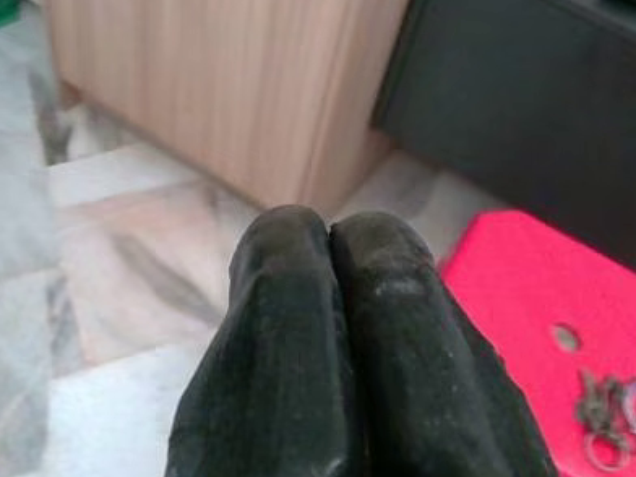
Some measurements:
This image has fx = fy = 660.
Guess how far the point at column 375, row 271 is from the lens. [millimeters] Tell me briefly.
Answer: Roughly 74 mm.
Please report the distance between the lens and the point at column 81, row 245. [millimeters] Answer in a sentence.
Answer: The camera is 1114 mm from the point at column 81, row 245.
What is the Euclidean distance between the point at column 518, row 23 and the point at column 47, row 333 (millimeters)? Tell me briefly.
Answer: About 822 mm apart.
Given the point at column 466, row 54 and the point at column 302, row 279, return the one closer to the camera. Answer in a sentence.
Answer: The point at column 302, row 279 is in front.
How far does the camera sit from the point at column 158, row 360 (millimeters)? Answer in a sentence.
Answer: Its depth is about 1016 mm.
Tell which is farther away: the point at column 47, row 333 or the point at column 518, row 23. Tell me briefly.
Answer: The point at column 47, row 333, I'd say.
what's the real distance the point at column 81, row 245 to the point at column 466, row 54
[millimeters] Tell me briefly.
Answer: Best guess: 699 mm.
